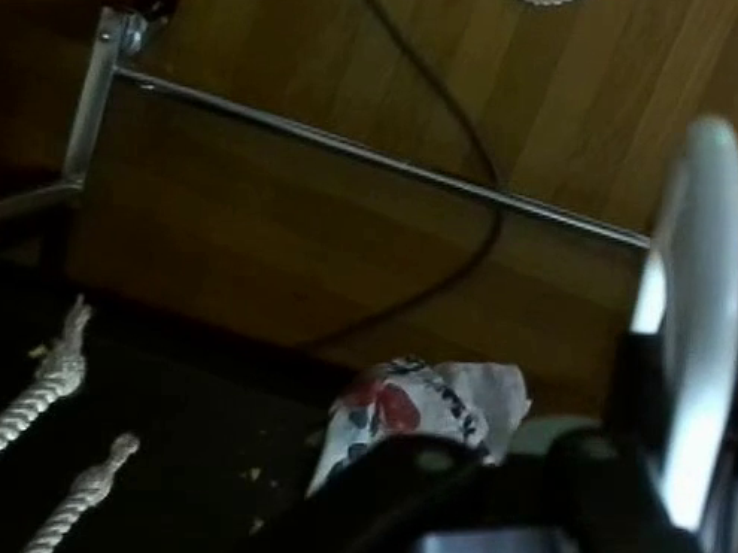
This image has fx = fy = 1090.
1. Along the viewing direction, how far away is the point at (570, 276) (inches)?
Maybe 47.0 inches.
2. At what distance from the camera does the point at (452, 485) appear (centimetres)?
Estimated at 11.9 centimetres.
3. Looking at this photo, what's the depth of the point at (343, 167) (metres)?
Maybe 1.201 metres.
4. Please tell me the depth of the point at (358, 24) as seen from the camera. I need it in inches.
I'd say 46.1 inches.
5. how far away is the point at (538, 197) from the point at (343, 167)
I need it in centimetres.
Estimated: 21.5 centimetres.
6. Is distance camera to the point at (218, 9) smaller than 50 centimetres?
No
